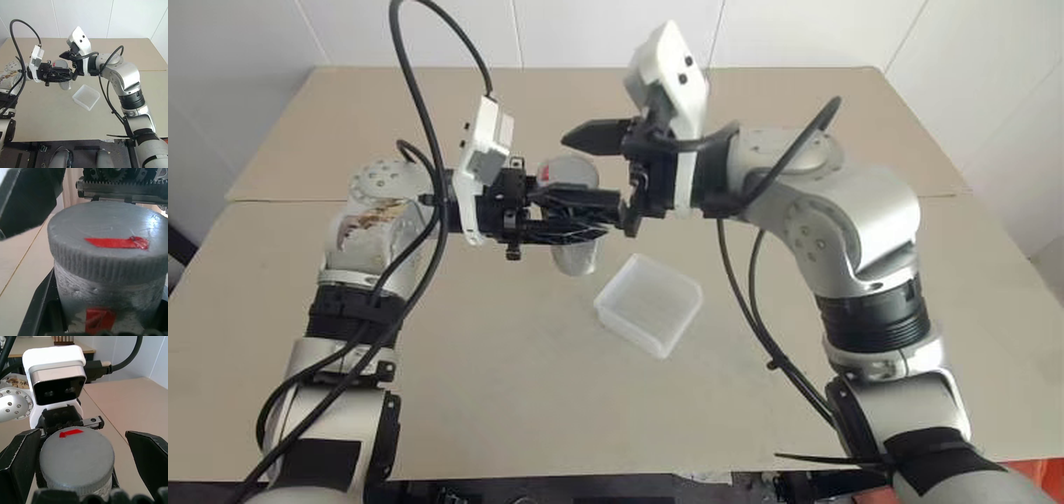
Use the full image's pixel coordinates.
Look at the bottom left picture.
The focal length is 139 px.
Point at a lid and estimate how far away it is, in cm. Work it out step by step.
Position in the image: (76, 457)
Endpoints: (39, 458), (113, 466)
Size in the image = √((113 − 39)² + (466 − 458)²) = 74 px
True size ≈ 4.5 cm
Depth = focal length × true size / size in the image = 139 × 4.5 / 74 = 8.5 cm
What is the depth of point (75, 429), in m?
0.105
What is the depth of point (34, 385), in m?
0.099
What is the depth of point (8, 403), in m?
0.193
